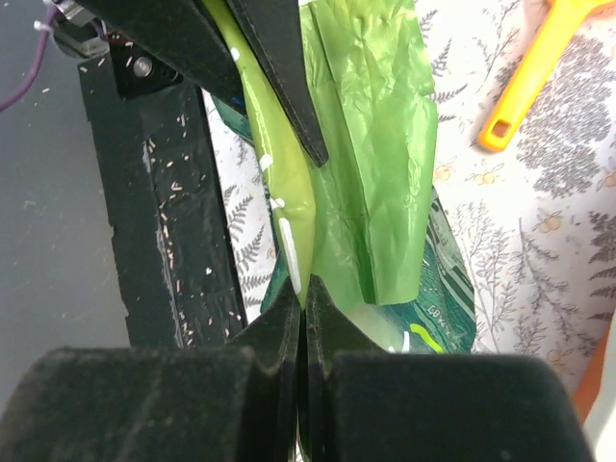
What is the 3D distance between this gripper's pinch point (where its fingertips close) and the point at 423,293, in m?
0.062

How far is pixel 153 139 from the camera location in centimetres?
37.5

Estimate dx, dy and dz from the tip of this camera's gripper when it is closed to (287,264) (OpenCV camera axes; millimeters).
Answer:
(-5, -11, -40)

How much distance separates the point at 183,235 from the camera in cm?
36.5

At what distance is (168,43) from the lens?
0.090m

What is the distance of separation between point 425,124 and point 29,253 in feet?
1.412

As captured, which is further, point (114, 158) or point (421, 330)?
point (114, 158)

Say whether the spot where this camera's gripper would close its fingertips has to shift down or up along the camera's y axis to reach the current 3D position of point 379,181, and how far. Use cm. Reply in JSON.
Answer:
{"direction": "up", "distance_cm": 4.0}

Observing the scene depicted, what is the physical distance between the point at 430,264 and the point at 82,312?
0.357m

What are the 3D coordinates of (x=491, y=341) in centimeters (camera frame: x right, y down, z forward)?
(14.9, 8.6, 30.5)

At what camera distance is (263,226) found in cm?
34.7

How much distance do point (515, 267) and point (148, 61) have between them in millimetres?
389

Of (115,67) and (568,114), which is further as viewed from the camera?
(115,67)

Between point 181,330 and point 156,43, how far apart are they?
31.6cm

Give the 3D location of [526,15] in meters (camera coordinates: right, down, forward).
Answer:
(0.181, -0.182, 0.310)

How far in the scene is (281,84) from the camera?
111 millimetres

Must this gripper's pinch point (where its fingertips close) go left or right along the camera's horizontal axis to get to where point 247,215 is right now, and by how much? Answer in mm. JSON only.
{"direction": "left", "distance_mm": 55}

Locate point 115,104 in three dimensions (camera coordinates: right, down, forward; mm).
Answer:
(-198, -134, 384)

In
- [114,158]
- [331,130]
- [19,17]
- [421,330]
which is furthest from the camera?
[19,17]

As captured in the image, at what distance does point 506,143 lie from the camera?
0.291 metres

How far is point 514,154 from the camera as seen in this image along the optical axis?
308 millimetres

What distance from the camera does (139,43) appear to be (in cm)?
8.7

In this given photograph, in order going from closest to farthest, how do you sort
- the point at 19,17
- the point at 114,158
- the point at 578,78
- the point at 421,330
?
the point at 421,330 → the point at 578,78 → the point at 114,158 → the point at 19,17

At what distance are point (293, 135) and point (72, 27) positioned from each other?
0.421m

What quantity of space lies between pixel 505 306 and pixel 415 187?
0.694 feet

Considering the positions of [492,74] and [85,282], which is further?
[85,282]

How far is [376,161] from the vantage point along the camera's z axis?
0.490ft
